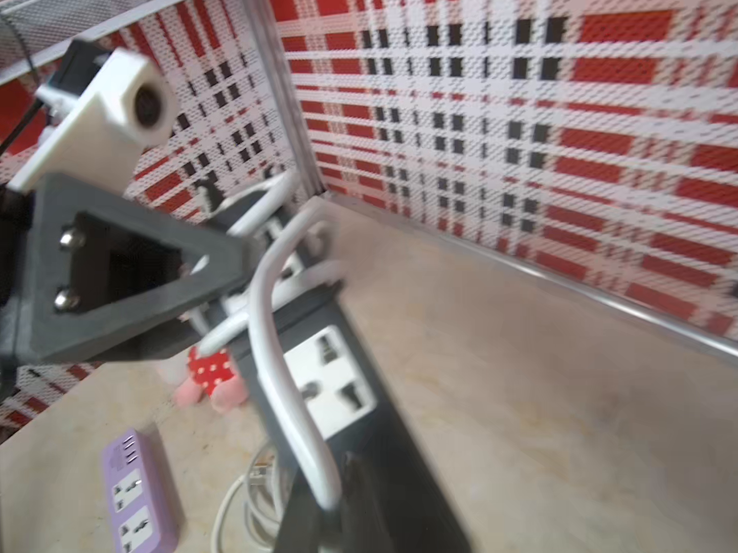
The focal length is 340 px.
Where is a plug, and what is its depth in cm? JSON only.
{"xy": [141, 520], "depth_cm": 38.0}
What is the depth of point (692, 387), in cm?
35.1
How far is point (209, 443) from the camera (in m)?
0.453
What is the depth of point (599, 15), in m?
0.312
